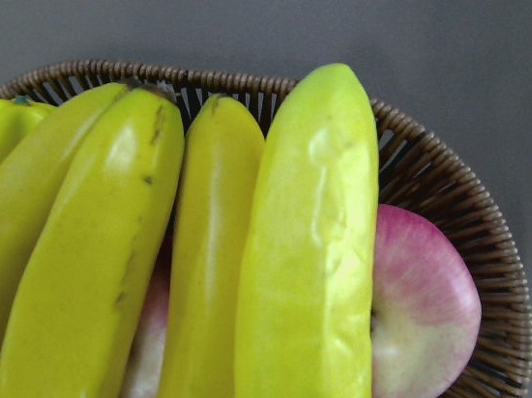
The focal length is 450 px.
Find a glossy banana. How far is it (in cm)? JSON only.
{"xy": [303, 333], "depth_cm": 11.9}
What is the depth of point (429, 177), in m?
0.19
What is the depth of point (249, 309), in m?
0.13
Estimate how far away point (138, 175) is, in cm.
14.5
